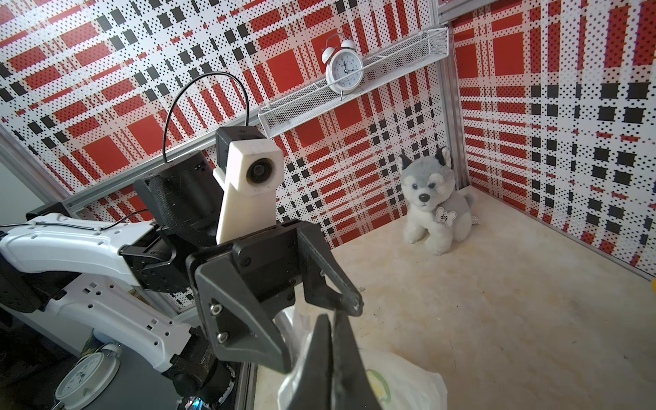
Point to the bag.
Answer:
(401, 387)

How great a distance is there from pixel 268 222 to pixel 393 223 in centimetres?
58.4

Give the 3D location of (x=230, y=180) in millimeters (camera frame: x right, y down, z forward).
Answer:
(-72, -14, 164)

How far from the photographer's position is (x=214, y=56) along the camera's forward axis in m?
0.524

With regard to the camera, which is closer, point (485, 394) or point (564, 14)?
point (485, 394)

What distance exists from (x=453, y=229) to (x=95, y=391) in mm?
982

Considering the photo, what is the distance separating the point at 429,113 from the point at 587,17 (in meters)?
0.349

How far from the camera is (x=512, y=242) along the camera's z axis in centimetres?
51.6

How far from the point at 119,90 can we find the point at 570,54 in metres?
0.880

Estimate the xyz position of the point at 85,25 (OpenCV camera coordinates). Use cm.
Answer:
(-50.1, -33.6, 46.8)

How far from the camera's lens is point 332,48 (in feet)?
1.598

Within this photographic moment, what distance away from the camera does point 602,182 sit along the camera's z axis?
41.2cm

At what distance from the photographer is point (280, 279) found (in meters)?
0.200

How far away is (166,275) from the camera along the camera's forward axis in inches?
9.99

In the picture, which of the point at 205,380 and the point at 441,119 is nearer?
the point at 205,380

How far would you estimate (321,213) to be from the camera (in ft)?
2.418

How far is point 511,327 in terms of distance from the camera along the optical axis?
0.390 metres

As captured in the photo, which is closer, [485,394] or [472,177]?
[485,394]
